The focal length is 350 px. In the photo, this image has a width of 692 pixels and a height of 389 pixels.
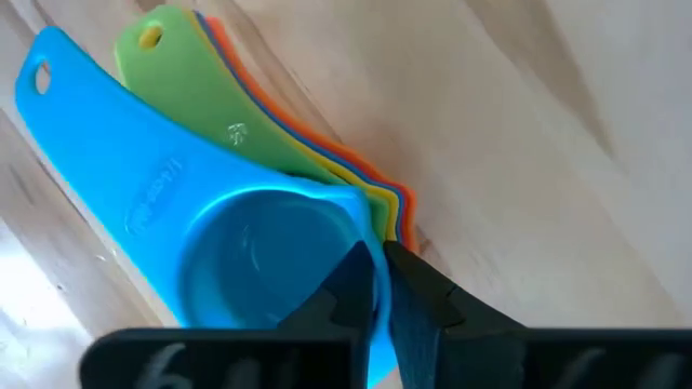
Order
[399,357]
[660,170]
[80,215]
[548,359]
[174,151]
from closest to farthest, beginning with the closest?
[548,359], [399,357], [174,151], [660,170], [80,215]

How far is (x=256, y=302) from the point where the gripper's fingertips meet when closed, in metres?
0.047

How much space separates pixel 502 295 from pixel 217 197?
0.139m

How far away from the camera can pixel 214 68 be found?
0.373 feet

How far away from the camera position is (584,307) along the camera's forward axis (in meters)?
0.164

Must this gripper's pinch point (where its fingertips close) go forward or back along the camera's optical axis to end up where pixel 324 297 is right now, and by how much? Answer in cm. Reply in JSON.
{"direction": "back", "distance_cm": 4.0}

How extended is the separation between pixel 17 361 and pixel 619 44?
364 mm

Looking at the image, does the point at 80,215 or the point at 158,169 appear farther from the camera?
the point at 80,215

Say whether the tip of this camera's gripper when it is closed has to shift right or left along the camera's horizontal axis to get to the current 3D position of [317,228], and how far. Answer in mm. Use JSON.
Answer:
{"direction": "left", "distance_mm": 21}

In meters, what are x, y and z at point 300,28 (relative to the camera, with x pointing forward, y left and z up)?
(0.169, 0.023, 0.082)

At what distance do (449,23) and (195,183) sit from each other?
13.1 cm

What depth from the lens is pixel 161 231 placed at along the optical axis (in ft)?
0.356

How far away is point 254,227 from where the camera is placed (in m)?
0.122

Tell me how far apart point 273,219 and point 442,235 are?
87 millimetres

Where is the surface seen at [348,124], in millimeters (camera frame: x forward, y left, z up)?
(170, 0, 35)

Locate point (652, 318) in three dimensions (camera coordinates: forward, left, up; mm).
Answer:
(161, -141, -56)

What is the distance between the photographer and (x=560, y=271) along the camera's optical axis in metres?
0.164

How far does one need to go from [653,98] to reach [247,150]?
173 millimetres

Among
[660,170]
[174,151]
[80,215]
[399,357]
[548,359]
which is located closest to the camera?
[548,359]

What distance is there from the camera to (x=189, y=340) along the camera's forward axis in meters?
0.035

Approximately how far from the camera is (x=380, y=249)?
10.0 centimetres

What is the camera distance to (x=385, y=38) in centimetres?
16.4

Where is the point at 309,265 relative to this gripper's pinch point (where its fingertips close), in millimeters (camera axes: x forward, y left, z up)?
(13, 24, -5)

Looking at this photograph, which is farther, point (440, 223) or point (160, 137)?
point (440, 223)

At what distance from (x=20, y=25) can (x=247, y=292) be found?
0.663 ft

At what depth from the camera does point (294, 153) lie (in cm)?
10.9

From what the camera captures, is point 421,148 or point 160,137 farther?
point 421,148
